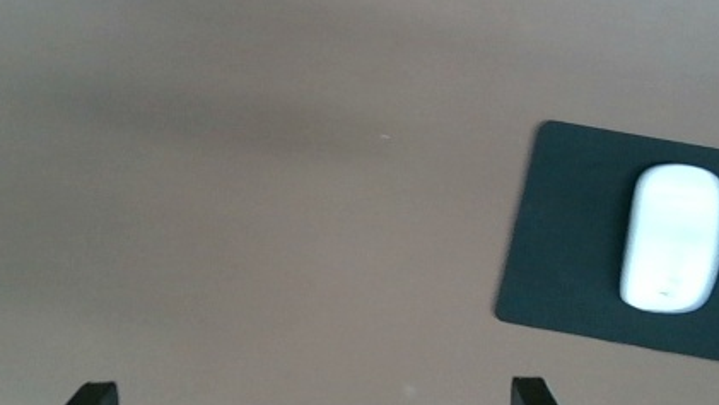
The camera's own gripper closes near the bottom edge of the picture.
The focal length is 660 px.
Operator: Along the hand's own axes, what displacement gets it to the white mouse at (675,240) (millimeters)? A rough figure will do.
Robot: It's 226mm right, 31mm down and 288mm forward in the gripper's frame.
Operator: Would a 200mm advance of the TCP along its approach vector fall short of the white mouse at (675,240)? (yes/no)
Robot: Yes
